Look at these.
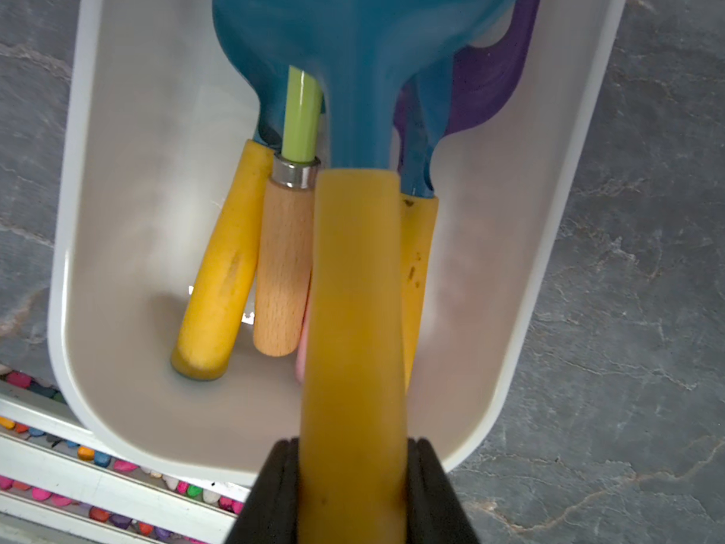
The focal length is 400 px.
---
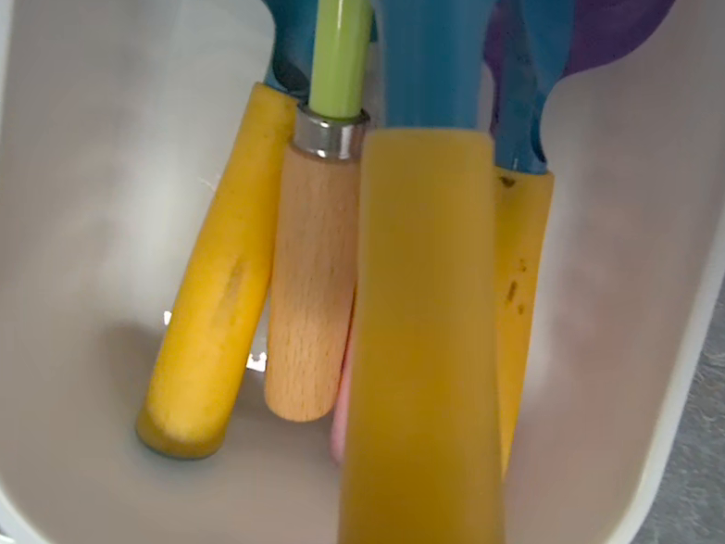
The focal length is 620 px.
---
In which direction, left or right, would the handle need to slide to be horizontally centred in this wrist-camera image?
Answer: right
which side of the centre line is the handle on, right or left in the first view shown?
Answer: left
